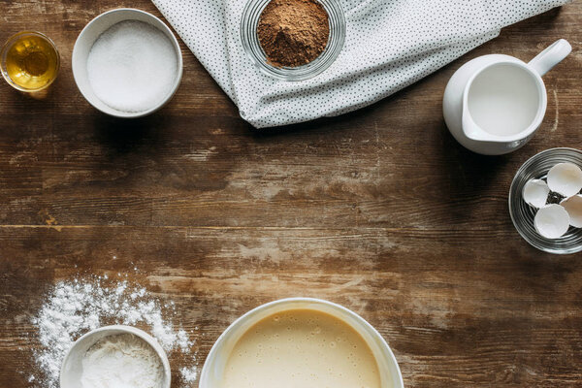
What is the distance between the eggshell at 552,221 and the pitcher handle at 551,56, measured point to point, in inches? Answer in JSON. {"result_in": 7}
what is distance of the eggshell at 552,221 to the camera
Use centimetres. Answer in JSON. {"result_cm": 92}
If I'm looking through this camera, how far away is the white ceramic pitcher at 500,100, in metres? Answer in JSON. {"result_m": 0.90}
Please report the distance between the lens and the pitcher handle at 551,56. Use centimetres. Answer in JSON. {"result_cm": 87}
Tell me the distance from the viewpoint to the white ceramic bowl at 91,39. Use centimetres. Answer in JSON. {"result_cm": 93}
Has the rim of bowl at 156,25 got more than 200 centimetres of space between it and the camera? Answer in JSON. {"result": false}
